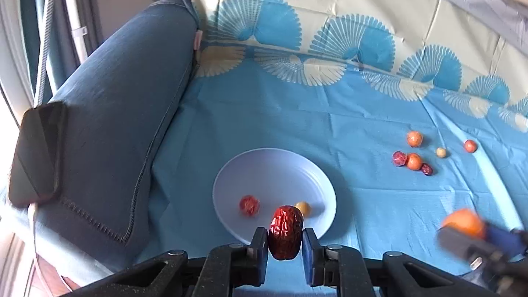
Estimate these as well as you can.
Now determine: the blue cloth located at (x=297, y=115) or the red fruit located at (x=285, y=233), which is farther from the camera?
blue cloth

Am I right that the red fruit located at (x=285, y=233) is wider than 40 mm? Return a boolean.
False

Depth of the plate from the viewer, in millimetres? Leave out the unit.
468

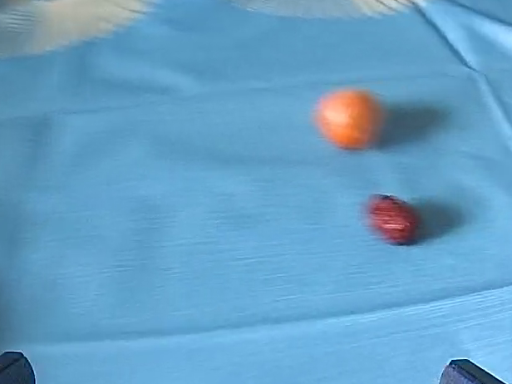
Now determine: the red fruit located at (x=393, y=219) or the plastic-wrapped orange fruit located at (x=347, y=114), which is farther from the camera?
plastic-wrapped orange fruit

Am I right that the plastic-wrapped orange fruit located at (x=347, y=114) is wider than 90 mm? Return a boolean.
False

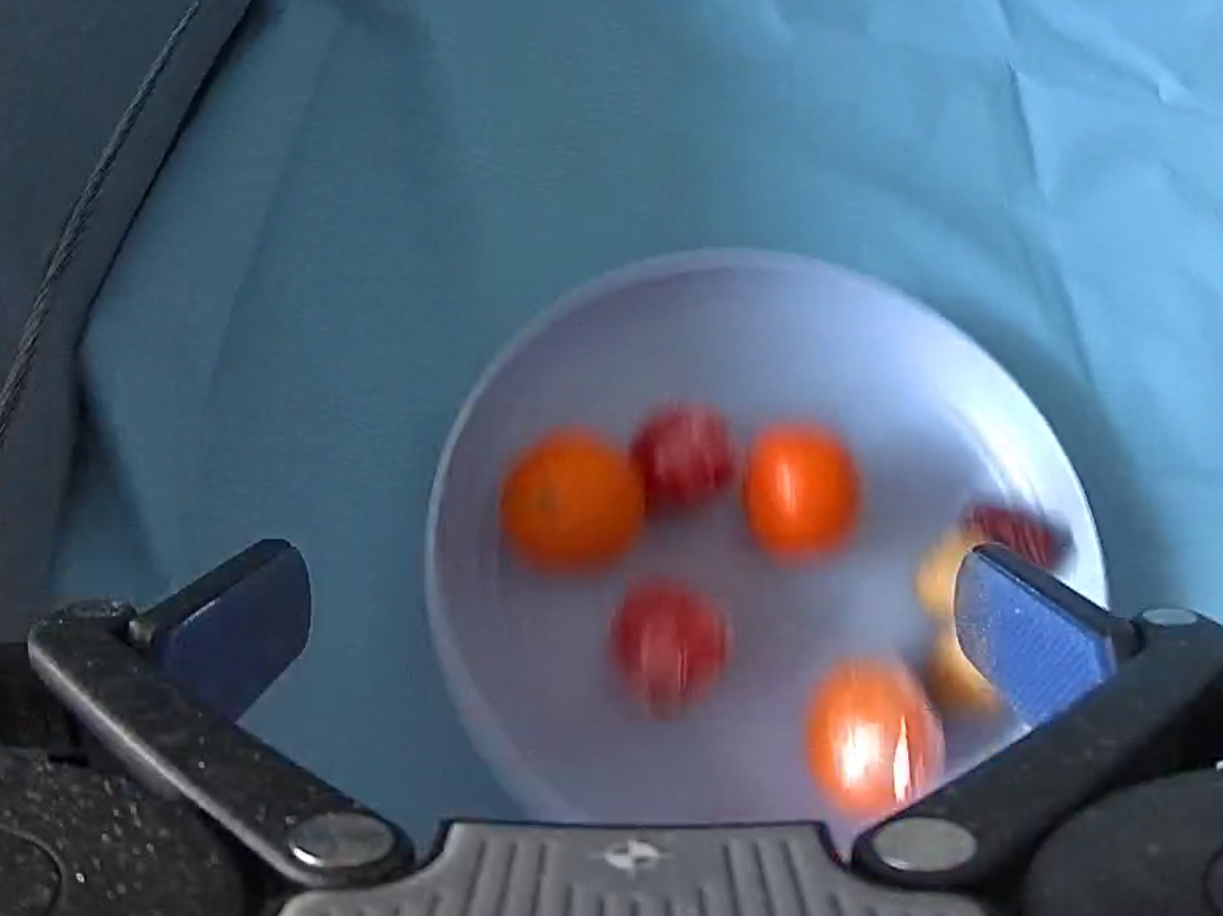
Now determine: the orange fruit located at (x=575, y=495) or the plate, which is farther from the camera?
plate

Am I right that the dark red fruit located at (x=686, y=447) is wider than 10 mm? Return a boolean.
True

